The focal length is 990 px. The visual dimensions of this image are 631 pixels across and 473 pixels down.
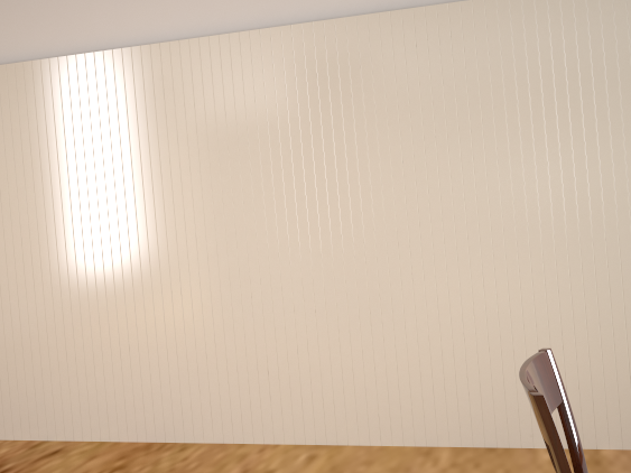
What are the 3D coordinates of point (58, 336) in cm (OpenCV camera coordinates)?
(-131, 51, 498)

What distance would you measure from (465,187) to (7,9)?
8.23 ft

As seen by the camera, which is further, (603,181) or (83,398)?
(83,398)

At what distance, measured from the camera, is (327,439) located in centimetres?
466

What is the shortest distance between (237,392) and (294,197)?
0.98m

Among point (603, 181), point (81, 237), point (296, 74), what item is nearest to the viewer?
point (603, 181)

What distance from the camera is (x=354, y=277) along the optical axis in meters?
4.56

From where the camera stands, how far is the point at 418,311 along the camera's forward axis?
4.50 m

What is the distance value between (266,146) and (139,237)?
79cm

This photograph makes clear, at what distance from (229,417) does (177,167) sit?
4.02 ft

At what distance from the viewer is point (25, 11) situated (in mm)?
4944

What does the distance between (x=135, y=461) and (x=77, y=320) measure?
0.80 metres

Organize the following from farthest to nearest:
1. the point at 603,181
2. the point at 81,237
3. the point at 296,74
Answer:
the point at 81,237
the point at 296,74
the point at 603,181

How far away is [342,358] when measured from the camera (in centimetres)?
461

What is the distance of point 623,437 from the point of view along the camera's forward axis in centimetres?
433

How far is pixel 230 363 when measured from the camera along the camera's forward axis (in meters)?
4.75

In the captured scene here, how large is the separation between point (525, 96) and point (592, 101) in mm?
269

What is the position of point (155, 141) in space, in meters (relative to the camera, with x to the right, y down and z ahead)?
(-0.78, -0.46, 4.75)

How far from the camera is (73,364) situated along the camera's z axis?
4.97 meters

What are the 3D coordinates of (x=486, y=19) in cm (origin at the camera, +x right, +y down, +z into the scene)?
(73, -93, 431)

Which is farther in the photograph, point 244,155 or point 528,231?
point 244,155

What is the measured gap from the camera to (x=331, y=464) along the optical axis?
437 centimetres

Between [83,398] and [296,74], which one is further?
[83,398]
